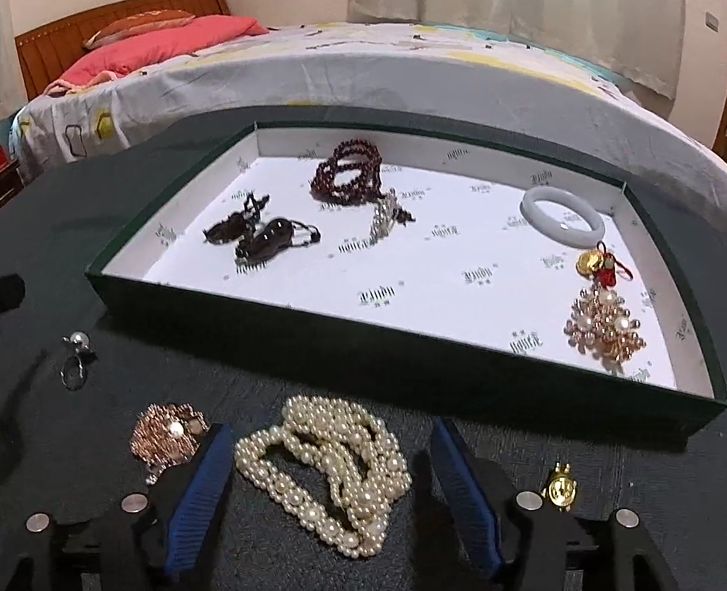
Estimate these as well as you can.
Out of point column 518, row 51 and the rose-gold pearl brooch at column 606, row 325, which is closer in?
The rose-gold pearl brooch at column 606, row 325, by the look of it.
I'm trying to tell which is farther from the camera, the bed at column 386, row 75 or the shallow green tray at column 386, row 331.
Probably the bed.
depth from camera for the small gold charm at column 559, row 489
I need it in inches. No need to be exact.
Approximately 4 inches.
closer one? point column 254, row 488 / point column 401, row 136
Should be point column 254, row 488.
quick q: point column 493, row 419 under 4 inches from the cam? (yes/no)
No
Would point column 31, row 342 be farther from the viewpoint than point column 228, row 95? (yes/no)
No
What's the distance to point column 302, row 275 from the camera position (inches)? No need to be exact.
Maybe 8 inches.
